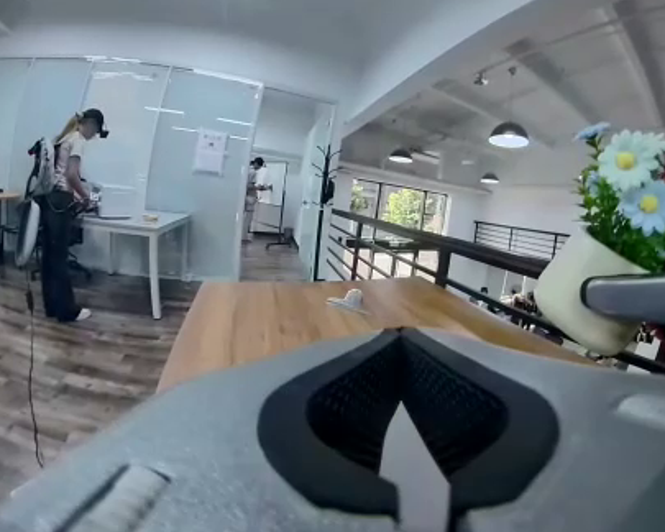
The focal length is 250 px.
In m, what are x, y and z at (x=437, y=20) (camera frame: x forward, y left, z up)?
(1.145, -0.663, 1.783)

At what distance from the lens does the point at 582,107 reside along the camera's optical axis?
2481mm

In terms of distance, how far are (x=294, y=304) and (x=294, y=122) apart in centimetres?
498.5

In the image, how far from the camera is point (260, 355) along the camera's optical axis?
0.622 m

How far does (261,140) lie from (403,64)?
3885mm

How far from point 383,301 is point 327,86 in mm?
2986

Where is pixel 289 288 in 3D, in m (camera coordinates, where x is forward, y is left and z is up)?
(1.042, 0.170, -0.089)

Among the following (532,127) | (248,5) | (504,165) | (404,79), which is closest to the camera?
(404,79)

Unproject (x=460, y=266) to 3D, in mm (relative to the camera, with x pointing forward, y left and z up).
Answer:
(7085, -3904, -150)

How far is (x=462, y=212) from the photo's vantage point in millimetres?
6613

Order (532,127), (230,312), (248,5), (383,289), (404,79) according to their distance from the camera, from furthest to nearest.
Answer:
(532,127) → (248,5) → (404,79) → (383,289) → (230,312)

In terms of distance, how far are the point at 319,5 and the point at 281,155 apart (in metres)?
3.121

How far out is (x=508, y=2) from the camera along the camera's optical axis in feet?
1.891

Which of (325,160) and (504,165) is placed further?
(504,165)

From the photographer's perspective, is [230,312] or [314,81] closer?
[230,312]

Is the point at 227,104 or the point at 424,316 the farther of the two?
the point at 227,104

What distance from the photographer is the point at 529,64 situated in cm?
207.4

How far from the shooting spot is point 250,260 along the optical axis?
442.0 cm

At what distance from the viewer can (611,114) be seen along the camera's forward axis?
2.208 m

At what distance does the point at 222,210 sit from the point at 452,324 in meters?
2.884

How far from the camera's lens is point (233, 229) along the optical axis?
305.9 centimetres

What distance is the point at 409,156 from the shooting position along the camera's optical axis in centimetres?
495.8

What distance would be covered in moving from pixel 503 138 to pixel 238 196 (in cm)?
333.7
